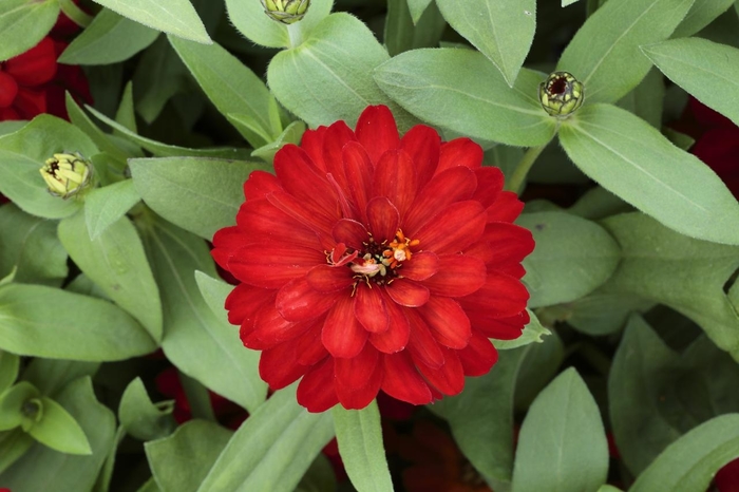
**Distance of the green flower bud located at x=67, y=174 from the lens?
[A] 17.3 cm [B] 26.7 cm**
B

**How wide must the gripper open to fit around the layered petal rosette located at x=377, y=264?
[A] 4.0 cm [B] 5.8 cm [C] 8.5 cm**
B

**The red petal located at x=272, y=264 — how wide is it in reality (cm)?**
0.8 cm.

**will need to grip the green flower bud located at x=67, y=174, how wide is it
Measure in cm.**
1.1 cm.

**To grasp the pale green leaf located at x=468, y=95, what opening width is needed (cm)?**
1.7 cm.

